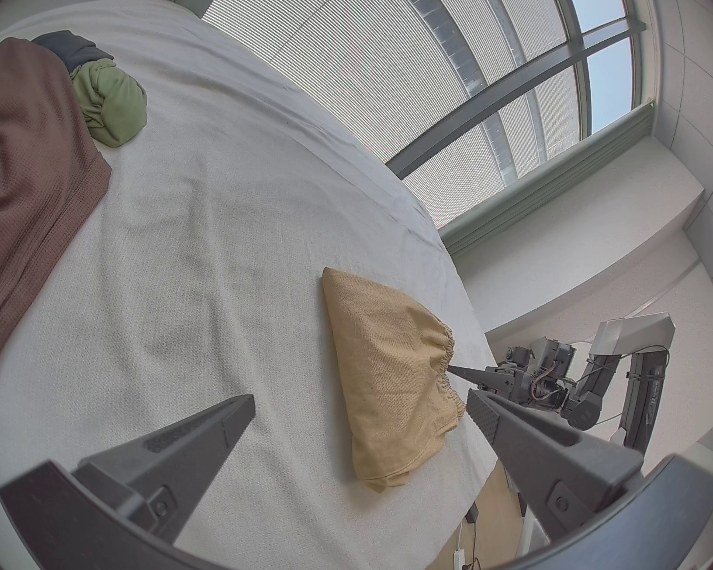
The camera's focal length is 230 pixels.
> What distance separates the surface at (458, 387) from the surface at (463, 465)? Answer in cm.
16.3cm
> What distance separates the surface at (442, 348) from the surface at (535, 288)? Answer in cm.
188.7cm
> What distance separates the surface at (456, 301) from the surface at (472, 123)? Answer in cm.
109.4cm
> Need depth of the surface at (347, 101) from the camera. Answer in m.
1.006m
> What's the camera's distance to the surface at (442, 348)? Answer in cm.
31.6cm
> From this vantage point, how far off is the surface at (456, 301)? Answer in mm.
859mm
